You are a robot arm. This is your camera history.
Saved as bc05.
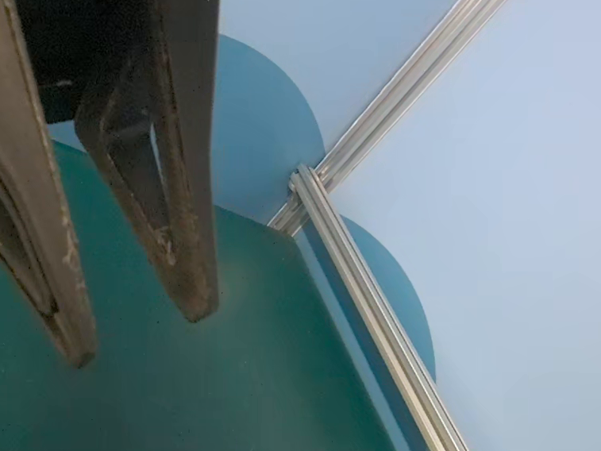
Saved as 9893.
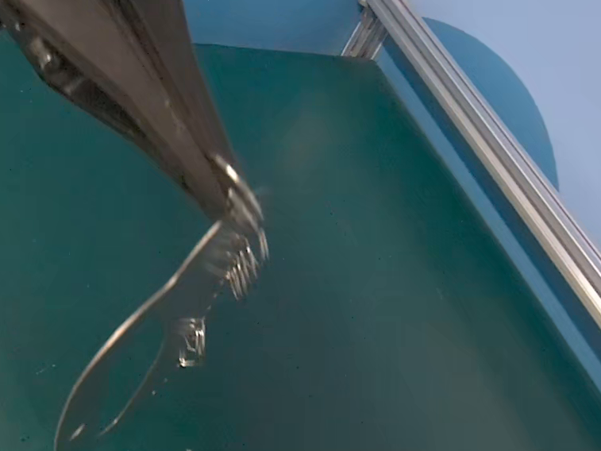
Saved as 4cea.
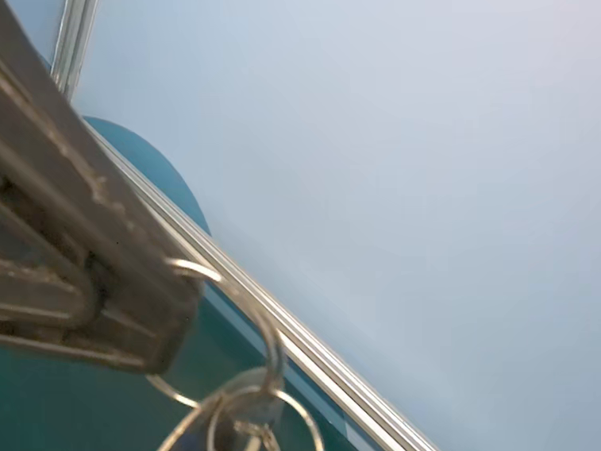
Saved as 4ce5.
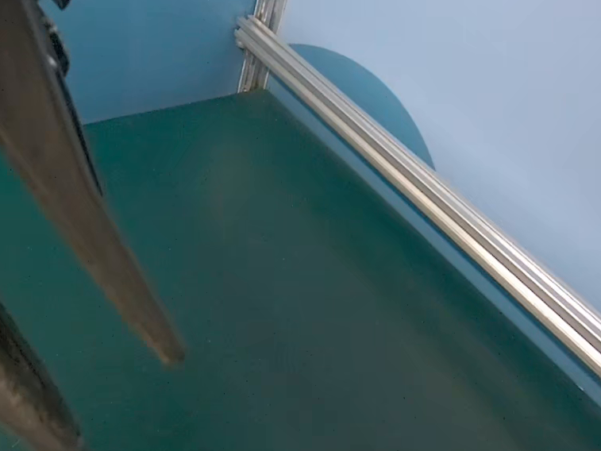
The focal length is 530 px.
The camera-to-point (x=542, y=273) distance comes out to 624 millimetres.
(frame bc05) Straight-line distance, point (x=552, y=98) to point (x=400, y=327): 302 millimetres.
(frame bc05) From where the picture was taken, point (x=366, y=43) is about 839 millimetres away.
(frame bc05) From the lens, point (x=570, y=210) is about 690 millimetres away.
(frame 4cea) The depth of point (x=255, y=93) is 688 millimetres.
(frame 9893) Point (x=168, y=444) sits 376 millimetres from the camera.
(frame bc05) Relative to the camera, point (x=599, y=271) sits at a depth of 649 millimetres.
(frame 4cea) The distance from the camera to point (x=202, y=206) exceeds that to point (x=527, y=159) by 185 millimetres.
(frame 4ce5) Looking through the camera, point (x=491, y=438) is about 570 millimetres away.
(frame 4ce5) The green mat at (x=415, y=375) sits 599 millimetres from the camera.
